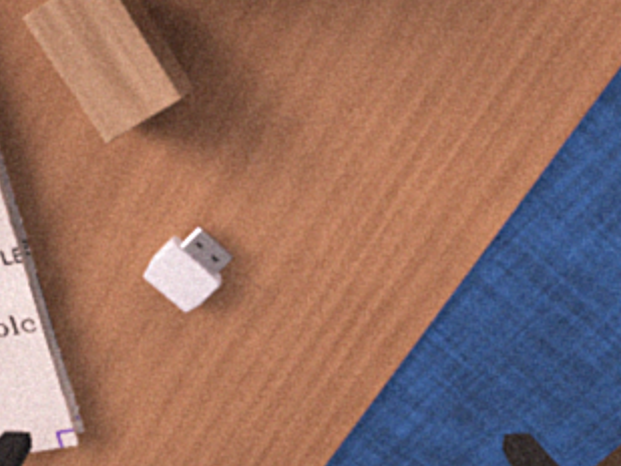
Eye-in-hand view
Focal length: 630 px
The distance between the lens and the plug seen at [189, 268] is 22.7 centimeters.
The real-world distance between the block seen at [109, 53] and the plug seen at [189, 268] is approximately 8.2 centimeters.
Comparing the point at [419, 258] with the point at [69, 23], the nearer to the camera is the point at [69, 23].
The distance separating the point at [252, 396] and the point at [161, 404] is roughly 3.7 centimeters.
The camera sees the block seen at [109, 53] at a depth of 18.0 centimeters.
Going straight from the point at [151, 450] to the point at [304, 7] covers 18.6 centimeters.
Between the point at [419, 258] and the point at [561, 394], the distance is 8.9 centimeters.
